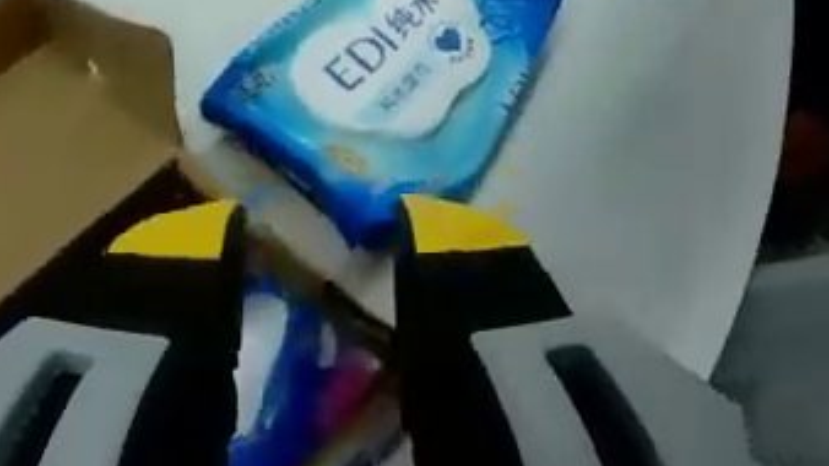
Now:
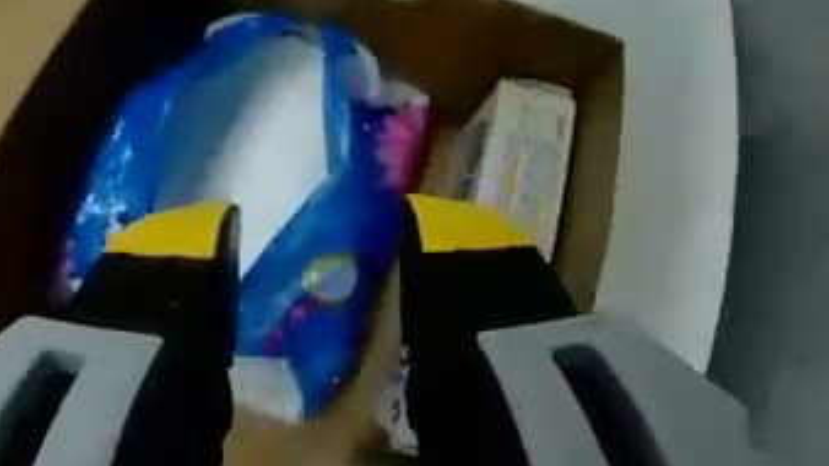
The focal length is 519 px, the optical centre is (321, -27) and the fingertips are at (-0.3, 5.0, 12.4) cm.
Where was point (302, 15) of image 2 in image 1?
[283, 281]
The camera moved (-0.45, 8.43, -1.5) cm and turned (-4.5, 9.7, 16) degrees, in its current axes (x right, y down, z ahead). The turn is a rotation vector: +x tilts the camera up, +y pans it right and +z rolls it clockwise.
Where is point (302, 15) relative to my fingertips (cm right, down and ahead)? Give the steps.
In image 1: (283, 281)
Lens distortion: too large to triangulate
Depth by eye ~ 17.8 cm
Right of the camera = (x - centre x) * depth / focal length = (302 - 321) * 17.8 / 519 = -0.7 cm
Down from the camera = (y - centre y) * depth / focal length = (15 - (-27)) * 17.8 / 519 = 1.4 cm
From the fingertips = (right, down, depth) - fingertips = (-0.7, 1.4, 17.8) - (-0.3, 5.0, 12.4) = (-0.4, -3.6, 5.4) cm
Would the fingertips close on that exact spot? no
